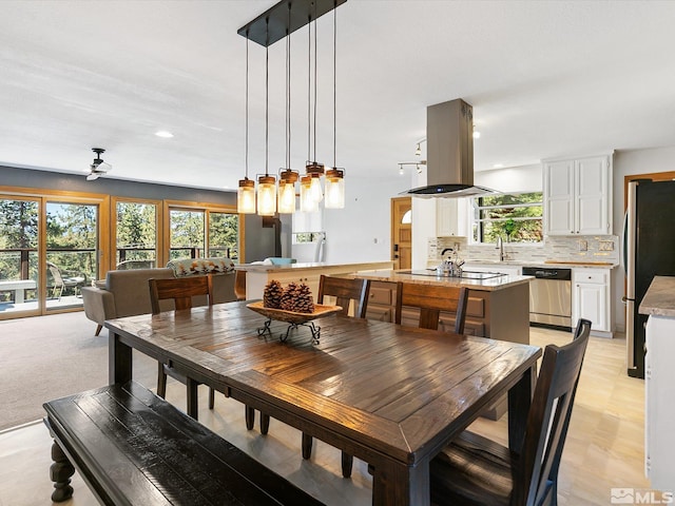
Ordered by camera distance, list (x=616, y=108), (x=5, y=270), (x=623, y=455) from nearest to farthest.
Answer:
1. (x=623, y=455)
2. (x=616, y=108)
3. (x=5, y=270)

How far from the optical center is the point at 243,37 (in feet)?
7.48

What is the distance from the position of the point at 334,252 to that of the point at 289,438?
21.0 ft

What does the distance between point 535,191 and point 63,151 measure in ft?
22.3

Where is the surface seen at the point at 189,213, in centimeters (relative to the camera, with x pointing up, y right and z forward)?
(90, -337, 848)

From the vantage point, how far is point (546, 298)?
502 centimetres

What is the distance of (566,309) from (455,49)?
12.9 ft

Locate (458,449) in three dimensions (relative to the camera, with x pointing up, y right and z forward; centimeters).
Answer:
(-70, 43, 133)

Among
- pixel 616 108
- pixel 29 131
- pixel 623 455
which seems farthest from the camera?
pixel 29 131

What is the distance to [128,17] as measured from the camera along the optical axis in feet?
6.75

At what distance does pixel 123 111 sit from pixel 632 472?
4.63m

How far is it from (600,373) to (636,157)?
3.23m

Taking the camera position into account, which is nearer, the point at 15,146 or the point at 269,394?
the point at 269,394

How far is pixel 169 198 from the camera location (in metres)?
8.04

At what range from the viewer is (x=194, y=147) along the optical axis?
489cm

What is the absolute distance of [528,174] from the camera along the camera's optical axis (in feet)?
18.9

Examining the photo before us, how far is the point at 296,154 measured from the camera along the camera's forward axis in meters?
5.29

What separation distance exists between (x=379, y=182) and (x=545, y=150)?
3.38 metres

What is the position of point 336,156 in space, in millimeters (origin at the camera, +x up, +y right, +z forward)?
(1407, -8, 5434)

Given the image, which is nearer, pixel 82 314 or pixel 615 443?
pixel 615 443

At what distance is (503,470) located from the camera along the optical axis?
3.96ft

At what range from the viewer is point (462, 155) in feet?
10.9

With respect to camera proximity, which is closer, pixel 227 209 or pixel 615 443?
pixel 615 443
